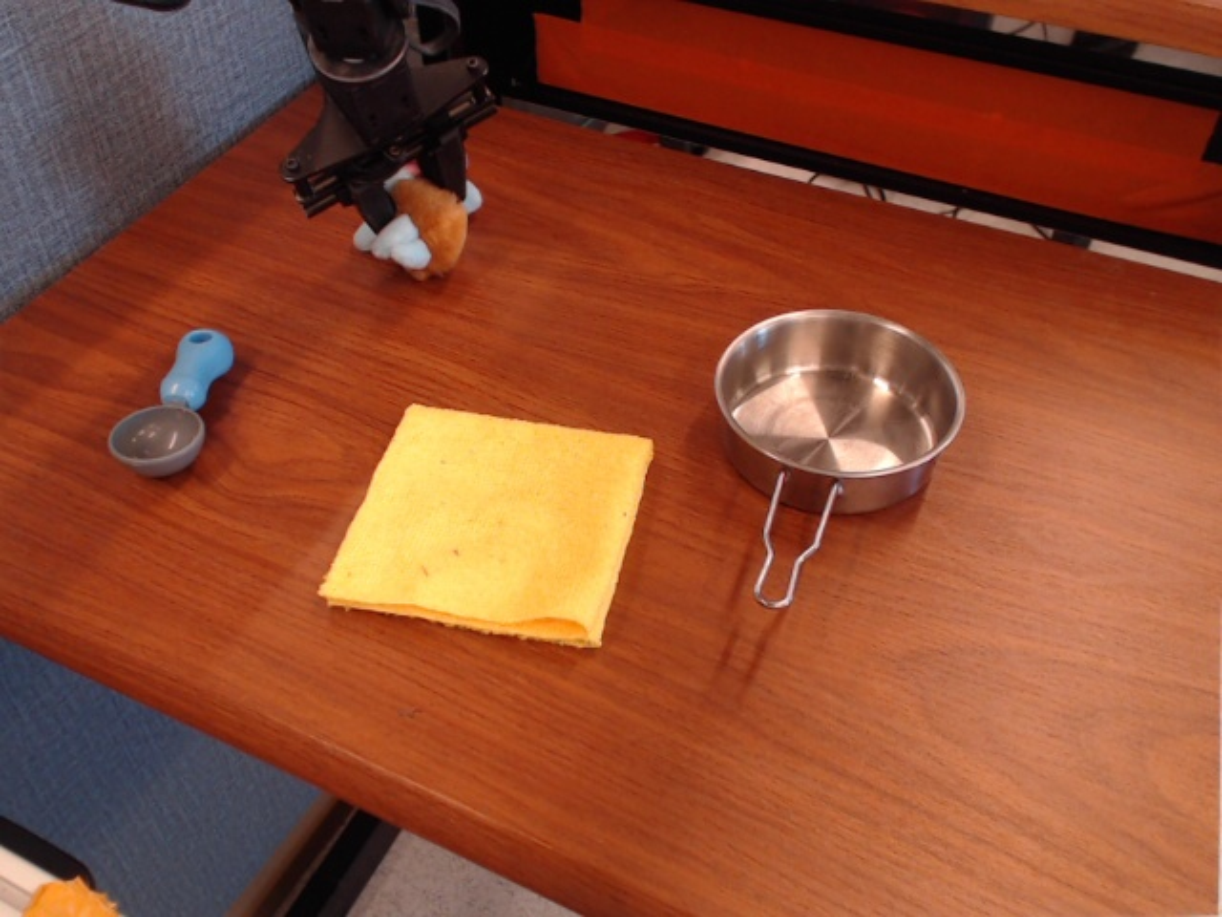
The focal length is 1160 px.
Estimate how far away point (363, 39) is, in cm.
45.0
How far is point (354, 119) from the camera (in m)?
0.490
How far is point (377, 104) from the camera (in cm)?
48.4
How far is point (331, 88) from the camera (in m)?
0.497
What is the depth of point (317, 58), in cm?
46.4
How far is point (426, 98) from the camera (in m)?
0.511
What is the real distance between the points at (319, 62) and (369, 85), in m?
0.022
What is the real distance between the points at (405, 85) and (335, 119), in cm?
4.3
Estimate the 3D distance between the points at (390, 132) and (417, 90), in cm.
2.6
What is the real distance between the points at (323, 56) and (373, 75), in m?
0.022
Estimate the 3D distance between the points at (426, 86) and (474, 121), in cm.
3.1
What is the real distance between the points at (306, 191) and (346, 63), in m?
0.070
